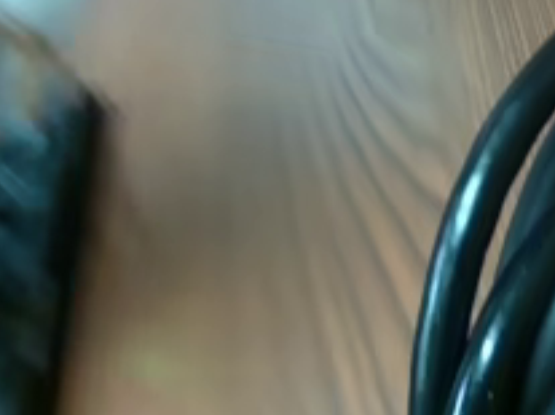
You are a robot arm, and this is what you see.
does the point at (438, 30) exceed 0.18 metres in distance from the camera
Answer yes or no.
yes

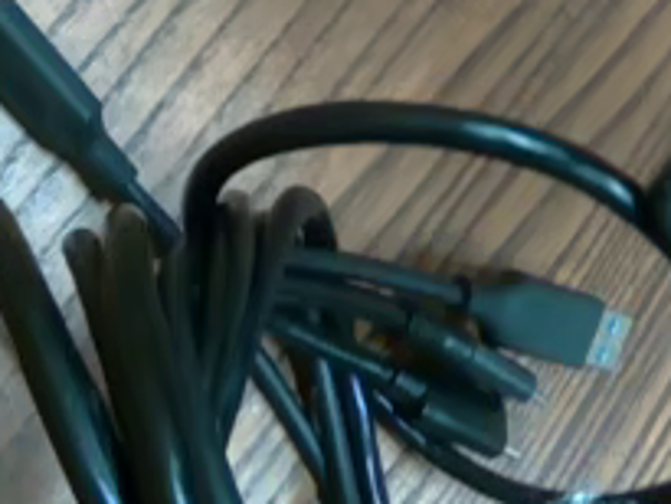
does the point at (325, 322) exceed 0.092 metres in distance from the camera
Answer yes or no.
yes

